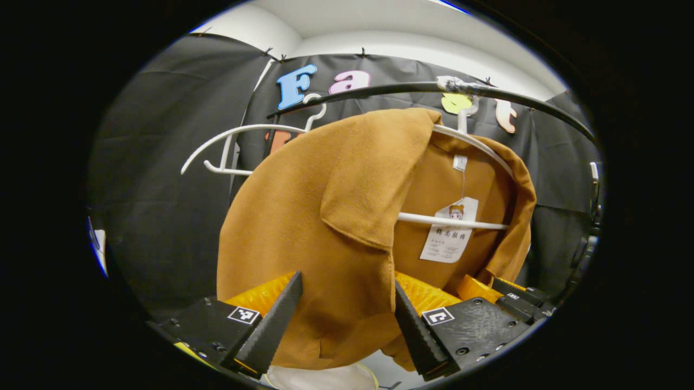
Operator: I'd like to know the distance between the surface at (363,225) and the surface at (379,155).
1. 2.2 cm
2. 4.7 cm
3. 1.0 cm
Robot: 2.
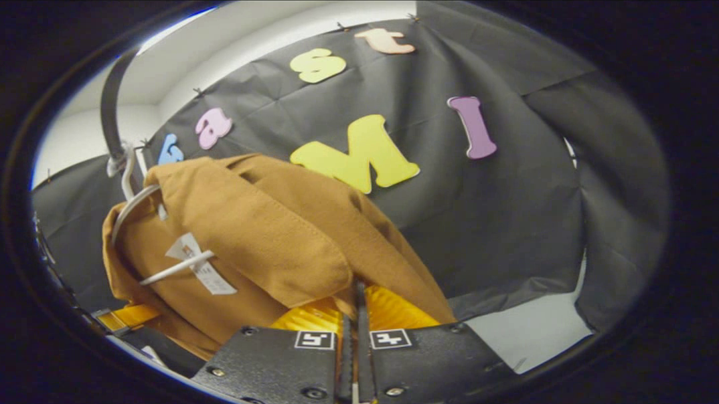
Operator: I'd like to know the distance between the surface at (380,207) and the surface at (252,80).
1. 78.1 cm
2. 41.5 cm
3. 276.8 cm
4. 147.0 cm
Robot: 1.
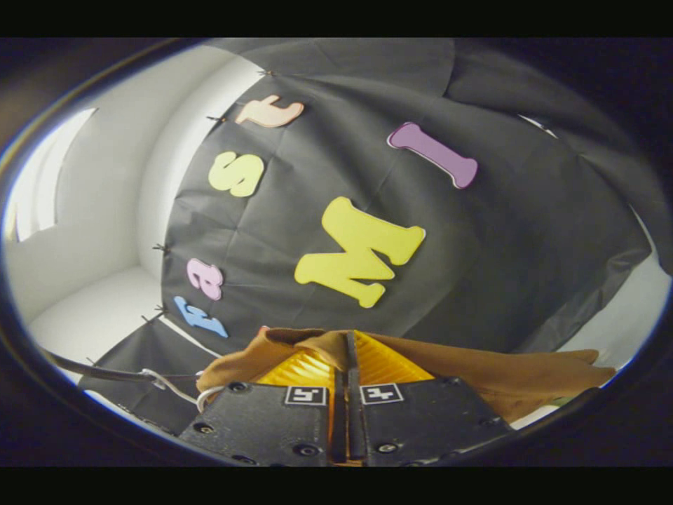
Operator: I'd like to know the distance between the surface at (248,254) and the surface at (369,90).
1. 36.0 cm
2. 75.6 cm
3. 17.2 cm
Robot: 2.
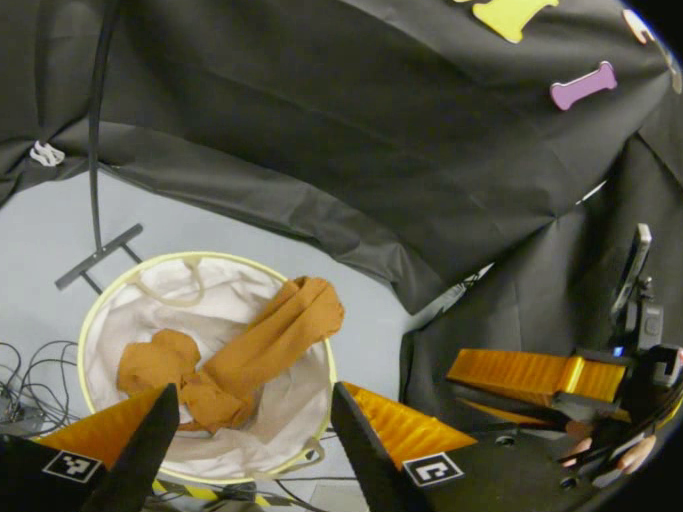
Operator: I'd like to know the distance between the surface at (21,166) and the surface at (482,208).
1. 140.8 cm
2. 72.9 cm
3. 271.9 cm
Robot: 1.
